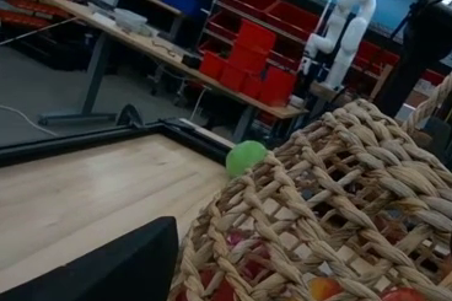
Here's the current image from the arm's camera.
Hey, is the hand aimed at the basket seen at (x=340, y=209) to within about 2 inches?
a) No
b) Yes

b

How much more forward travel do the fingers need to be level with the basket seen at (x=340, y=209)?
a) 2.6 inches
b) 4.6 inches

a

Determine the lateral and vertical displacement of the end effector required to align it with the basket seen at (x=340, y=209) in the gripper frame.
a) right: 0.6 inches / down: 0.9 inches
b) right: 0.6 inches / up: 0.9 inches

a

